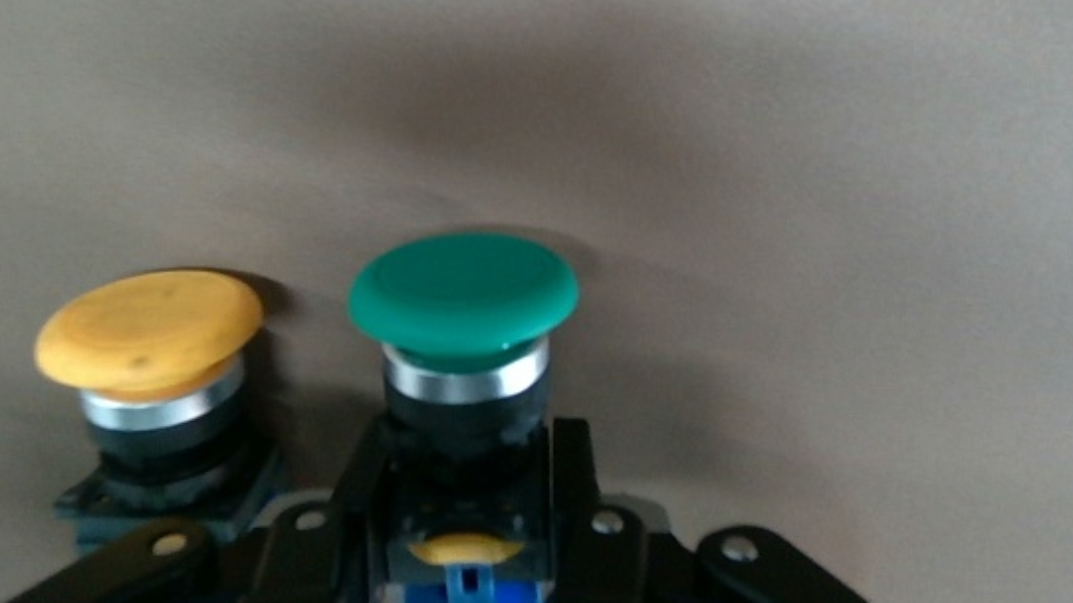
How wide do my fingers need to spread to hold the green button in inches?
1.5
